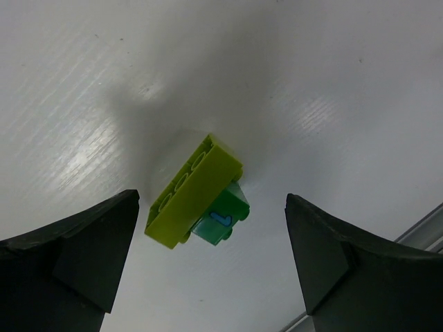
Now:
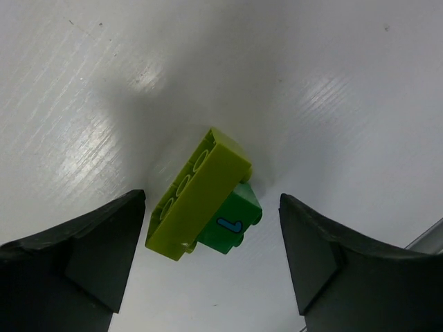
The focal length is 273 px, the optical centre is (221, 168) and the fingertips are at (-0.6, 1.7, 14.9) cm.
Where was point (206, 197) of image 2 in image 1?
[202, 192]
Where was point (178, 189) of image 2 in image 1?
[176, 185]
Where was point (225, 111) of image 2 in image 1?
[222, 120]
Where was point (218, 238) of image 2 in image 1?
[209, 230]
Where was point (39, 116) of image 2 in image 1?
[59, 113]
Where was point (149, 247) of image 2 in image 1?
[147, 234]
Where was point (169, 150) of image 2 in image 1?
[170, 151]
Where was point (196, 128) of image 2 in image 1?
[195, 133]
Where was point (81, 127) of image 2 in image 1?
[94, 125]
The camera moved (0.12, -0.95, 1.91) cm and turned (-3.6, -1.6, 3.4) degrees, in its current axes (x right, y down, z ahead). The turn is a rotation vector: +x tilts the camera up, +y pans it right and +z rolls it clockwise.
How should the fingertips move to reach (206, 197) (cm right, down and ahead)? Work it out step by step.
In image 1: (202, 192)
Lens distortion: small
Without the rotation = (202, 192) rotated by (3.6, 1.6, -3.4) degrees = (211, 176)
Shift in y = 176 - 197 = -21 px
Pixels from centre = 176 - 168 = 8 px
Depth = (focal length * move down - pixels from centre * move ahead) / shift = (273 * (-0.95) - 8 * 1.91) / (-21) = (-259.35 - 15.28) / (-21) = -274.63 / (-21) = 13.1 cm
Right of the camera = (x - centre x) * depth / focal length = (206 - 221) * 13.1 / 273 = -0.7 cm
Down from the camera = (y - centre y) * depth / focal length = (197 - 168) * 13.1 / 273 = 1.4 cm
From the fingertips = (right, down, depth) - fingertips = (-0.7, 1.4, 13.1) - (-0.6, 1.7, 14.9) = (-0.1, -0.3, -1.8) cm
Between the fingers? maybe
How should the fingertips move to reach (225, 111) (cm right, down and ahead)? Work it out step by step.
In image 1: (222, 120)
Lens distortion: small
Without the rotation = (222, 120) rotated by (3.6, 1.6, -3.4) degrees = (226, 102)
Shift in y = 102 - 111 = -9 px, too small to triangulate
Depth by eye: about 14.4 cm
Right of the camera = (x - centre x) * depth / focal length = (225 - 221) * 14.4 / 273 = 0.2 cm
Down from the camera = (y - centre y) * depth / focal length = (111 - 168) * 14.4 / 273 = -3.0 cm
From the fingertips = (right, down, depth) - fingertips = (0.2, -3.0, 14.4) - (-0.6, 1.7, 14.9) = (0.8, -4.7, -0.5) cm
Between the fingers? no
